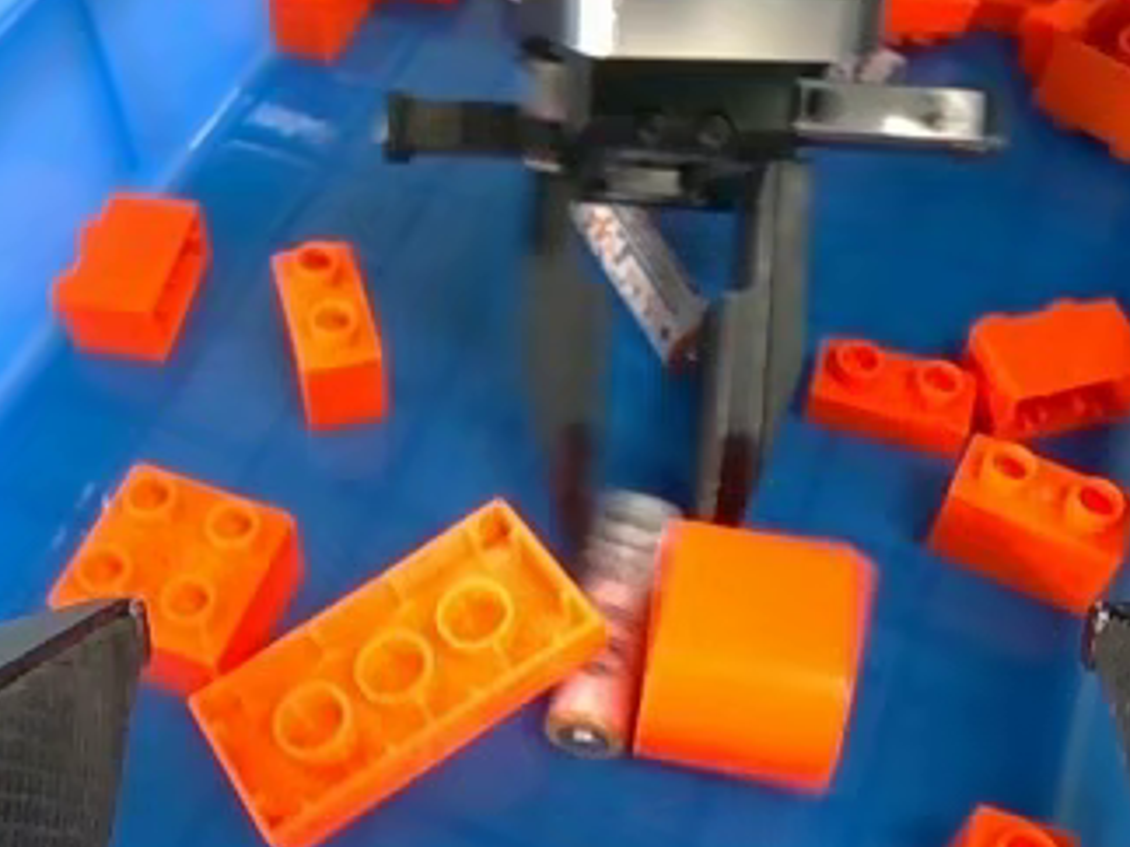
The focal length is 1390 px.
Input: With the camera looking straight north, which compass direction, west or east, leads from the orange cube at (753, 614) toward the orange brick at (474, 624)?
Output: West
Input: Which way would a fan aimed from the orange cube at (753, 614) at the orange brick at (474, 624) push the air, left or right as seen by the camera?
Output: Left
